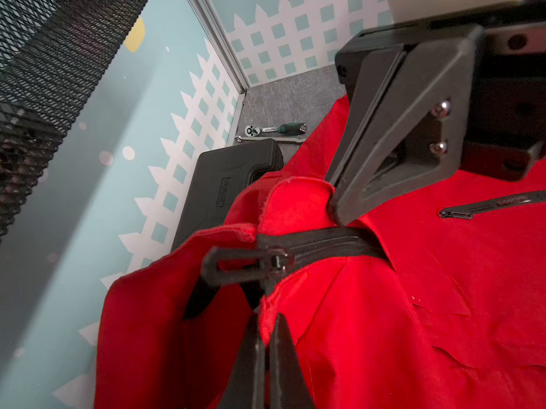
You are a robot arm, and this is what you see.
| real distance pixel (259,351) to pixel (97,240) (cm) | 34.4 |
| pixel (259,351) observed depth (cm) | 7.5 |
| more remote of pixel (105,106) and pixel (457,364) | pixel (105,106) |
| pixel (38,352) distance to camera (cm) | 25.4 |
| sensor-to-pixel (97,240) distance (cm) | 31.7 |
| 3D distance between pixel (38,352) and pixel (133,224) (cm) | 17.5 |
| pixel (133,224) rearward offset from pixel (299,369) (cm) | 29.9 |
